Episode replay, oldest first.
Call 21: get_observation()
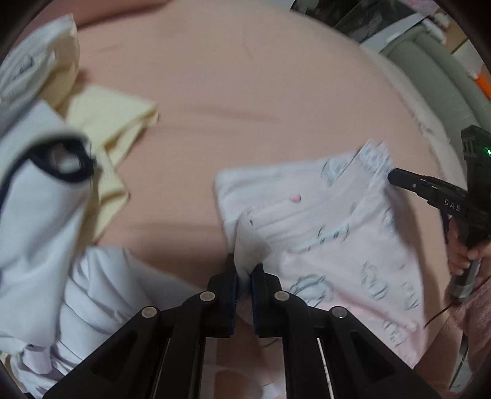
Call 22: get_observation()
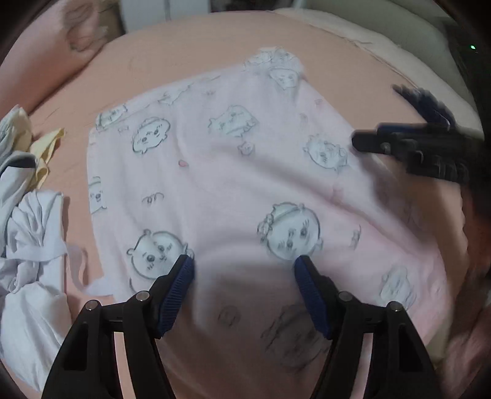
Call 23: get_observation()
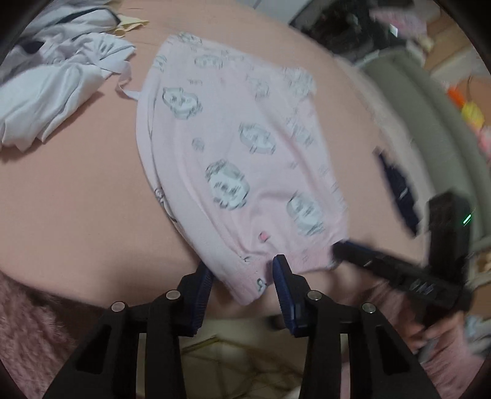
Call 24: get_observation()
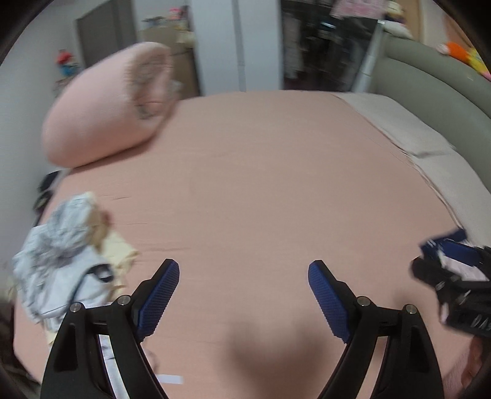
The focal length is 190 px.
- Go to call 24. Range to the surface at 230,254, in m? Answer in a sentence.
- The distance between the lens and the surface at 230,254 is 0.372 m.
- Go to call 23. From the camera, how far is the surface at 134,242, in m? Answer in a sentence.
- The distance from the camera to the surface at 134,242 comes out to 0.124 m.
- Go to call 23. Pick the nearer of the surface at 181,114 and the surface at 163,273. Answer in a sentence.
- From the camera's viewpoint, the closer of the surface at 181,114 and the surface at 163,273 is the surface at 163,273.
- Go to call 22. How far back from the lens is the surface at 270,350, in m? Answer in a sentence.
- Seen from the camera, the surface at 270,350 lies at a depth of 0.104 m.
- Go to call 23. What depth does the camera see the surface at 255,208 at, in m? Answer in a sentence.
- Seen from the camera, the surface at 255,208 lies at a depth of 0.169 m.
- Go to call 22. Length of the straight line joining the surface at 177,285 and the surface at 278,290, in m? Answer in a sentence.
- The surface at 177,285 and the surface at 278,290 sit about 0.067 m from each other.
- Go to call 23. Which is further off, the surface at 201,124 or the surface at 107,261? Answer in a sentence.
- Of the surface at 201,124 and the surface at 107,261, the camera is farther from the surface at 201,124.
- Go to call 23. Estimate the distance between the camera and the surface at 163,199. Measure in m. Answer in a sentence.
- The surface at 163,199 sits 0.138 m from the camera.
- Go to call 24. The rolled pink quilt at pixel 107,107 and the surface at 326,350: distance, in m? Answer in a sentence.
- Taking depth into account, the rolled pink quilt at pixel 107,107 and the surface at 326,350 are 0.859 m apart.
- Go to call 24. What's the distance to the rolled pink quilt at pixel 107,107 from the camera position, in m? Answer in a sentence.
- The camera sees the rolled pink quilt at pixel 107,107 at a depth of 0.449 m.
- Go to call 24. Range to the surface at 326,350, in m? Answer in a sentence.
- The distance between the lens and the surface at 326,350 is 0.227 m.
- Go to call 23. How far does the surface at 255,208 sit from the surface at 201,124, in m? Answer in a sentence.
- The 3D distance between the surface at 201,124 and the surface at 255,208 comes to 0.099 m.
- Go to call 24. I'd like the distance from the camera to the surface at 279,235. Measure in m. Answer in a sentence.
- From the lens, the surface at 279,235 is about 0.394 m away.
